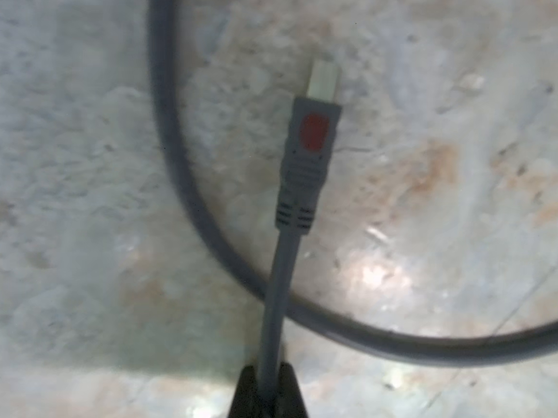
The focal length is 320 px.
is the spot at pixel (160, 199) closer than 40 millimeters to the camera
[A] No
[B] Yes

A

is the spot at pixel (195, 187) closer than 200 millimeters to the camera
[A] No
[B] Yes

B

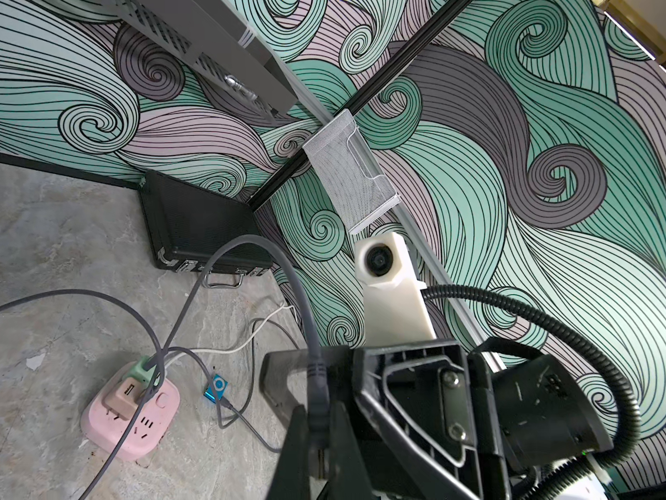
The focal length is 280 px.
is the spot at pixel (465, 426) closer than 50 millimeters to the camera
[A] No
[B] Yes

A

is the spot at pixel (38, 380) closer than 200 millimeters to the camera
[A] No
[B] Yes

A

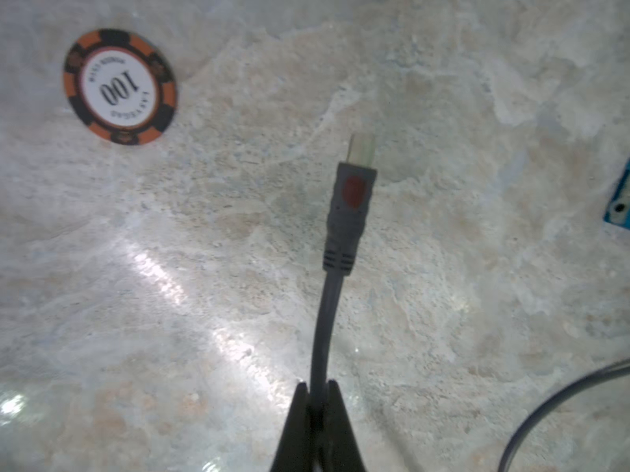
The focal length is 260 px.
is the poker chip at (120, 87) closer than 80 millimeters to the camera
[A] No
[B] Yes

A

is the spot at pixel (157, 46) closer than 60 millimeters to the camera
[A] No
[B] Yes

A

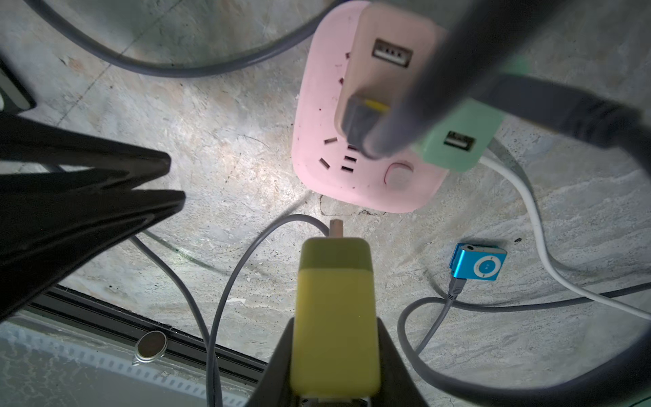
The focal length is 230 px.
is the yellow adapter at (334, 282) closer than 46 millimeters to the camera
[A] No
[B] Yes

A

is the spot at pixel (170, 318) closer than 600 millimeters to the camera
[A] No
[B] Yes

B

